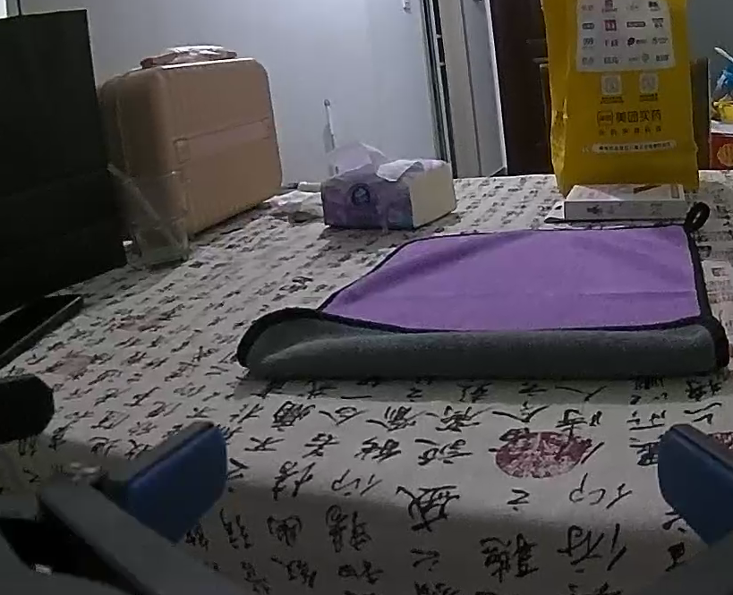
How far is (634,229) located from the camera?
23.97 inches

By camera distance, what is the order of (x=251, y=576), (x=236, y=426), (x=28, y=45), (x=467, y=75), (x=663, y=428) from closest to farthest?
1. (x=663, y=428)
2. (x=251, y=576)
3. (x=236, y=426)
4. (x=28, y=45)
5. (x=467, y=75)

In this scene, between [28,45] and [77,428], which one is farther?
[28,45]

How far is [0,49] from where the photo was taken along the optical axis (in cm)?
62.6

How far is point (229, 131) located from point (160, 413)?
63.1 cm

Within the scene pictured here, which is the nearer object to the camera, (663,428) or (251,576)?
(663,428)

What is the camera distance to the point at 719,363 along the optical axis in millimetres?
326

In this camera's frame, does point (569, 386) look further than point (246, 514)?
Yes

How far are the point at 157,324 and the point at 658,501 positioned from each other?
17.67 inches

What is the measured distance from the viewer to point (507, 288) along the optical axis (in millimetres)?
514

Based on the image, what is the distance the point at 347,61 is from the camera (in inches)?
124.89

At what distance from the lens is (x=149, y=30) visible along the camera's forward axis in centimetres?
353.9

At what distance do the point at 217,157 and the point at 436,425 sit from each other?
2.214 feet

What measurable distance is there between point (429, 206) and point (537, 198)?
16.3cm

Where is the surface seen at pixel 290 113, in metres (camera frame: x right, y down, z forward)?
(-0.409, -0.952, 3.364)

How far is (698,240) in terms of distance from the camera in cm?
56.5

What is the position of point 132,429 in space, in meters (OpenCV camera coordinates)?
(-0.144, 0.081, 0.384)

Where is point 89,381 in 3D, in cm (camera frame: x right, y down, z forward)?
(-20.9, 6.3, 46.6)

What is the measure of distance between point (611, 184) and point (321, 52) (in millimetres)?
2750

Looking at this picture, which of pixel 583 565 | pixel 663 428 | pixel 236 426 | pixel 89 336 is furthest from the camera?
pixel 89 336

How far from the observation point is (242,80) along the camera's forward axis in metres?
0.974

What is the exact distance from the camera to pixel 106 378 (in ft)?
1.536

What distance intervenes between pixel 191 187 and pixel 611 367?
2.146ft
